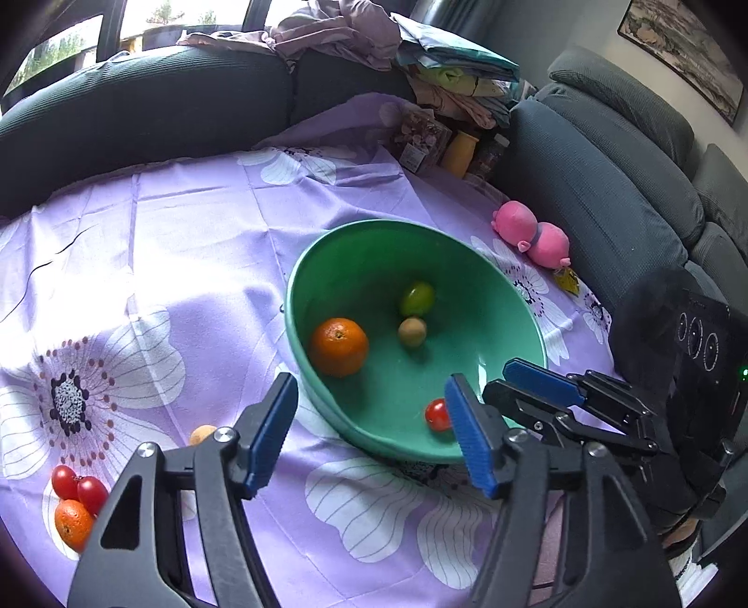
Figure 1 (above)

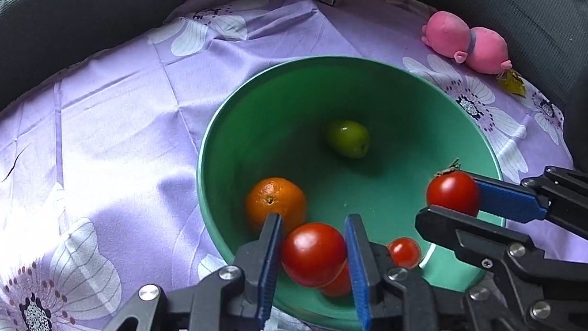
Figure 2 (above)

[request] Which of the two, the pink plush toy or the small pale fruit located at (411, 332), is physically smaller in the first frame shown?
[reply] small pale fruit
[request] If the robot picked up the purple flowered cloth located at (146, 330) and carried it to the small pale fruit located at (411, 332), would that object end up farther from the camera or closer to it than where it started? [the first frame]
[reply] farther
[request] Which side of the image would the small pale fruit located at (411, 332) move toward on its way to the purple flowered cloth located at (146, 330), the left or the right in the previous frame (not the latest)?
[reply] left
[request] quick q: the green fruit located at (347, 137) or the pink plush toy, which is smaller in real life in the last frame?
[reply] green fruit
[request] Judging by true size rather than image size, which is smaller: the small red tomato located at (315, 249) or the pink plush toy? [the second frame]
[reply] small red tomato
